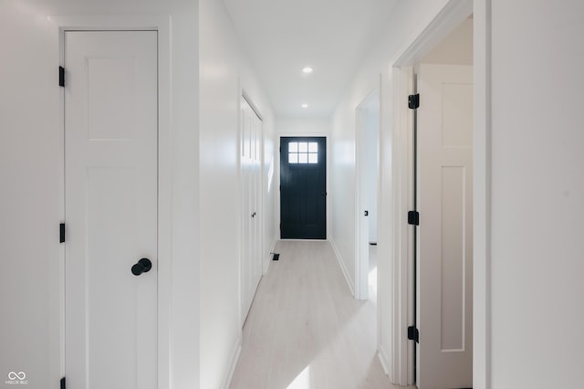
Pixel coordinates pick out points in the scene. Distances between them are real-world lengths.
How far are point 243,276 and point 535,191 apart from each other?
216 centimetres

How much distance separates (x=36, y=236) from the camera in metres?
1.31

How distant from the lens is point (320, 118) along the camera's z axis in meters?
5.41

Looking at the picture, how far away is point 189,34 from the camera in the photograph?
1.27 m

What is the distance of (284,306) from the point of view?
9.21 ft

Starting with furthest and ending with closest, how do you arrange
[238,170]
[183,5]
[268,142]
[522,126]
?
[268,142]
[238,170]
[183,5]
[522,126]

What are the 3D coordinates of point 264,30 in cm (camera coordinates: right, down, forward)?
(-22, -132, 212)

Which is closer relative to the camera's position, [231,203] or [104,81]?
[104,81]

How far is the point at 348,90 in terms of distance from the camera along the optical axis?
11.3 feet

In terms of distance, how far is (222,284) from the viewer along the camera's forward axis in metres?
1.72

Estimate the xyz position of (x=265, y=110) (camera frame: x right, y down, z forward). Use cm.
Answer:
(-39, -121, 380)

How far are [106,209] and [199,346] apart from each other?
0.81 meters

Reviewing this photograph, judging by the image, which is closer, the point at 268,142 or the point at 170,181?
the point at 170,181

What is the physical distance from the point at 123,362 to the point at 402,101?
2.15 m

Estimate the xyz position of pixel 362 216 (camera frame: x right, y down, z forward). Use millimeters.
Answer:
(802, 253, 2994)

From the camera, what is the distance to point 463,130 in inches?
65.3

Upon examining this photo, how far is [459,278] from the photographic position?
1.69 meters

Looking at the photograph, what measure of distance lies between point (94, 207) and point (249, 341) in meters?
1.61

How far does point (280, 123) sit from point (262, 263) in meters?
3.02

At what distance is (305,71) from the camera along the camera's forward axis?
3000 mm

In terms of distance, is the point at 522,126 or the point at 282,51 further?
the point at 282,51

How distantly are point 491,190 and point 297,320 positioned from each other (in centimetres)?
214

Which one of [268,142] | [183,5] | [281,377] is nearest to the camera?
[183,5]
